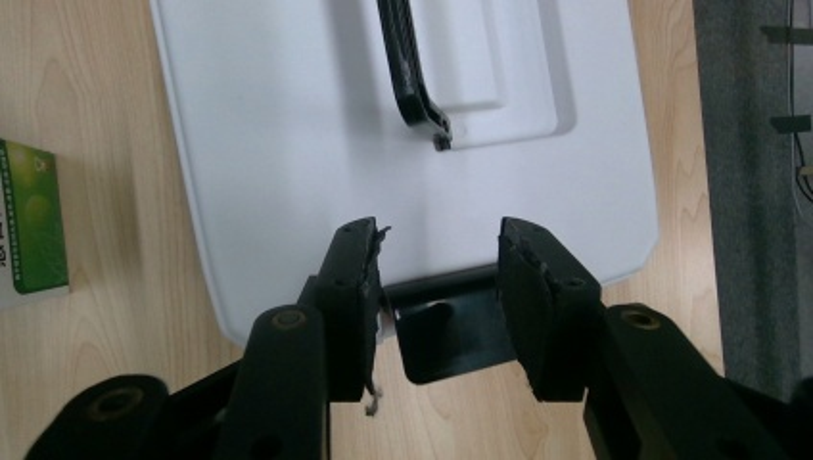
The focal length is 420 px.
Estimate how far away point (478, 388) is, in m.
0.307
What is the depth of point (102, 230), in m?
0.255
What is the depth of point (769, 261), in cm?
115.1
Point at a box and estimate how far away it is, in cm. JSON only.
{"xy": [31, 236], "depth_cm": 22.3}
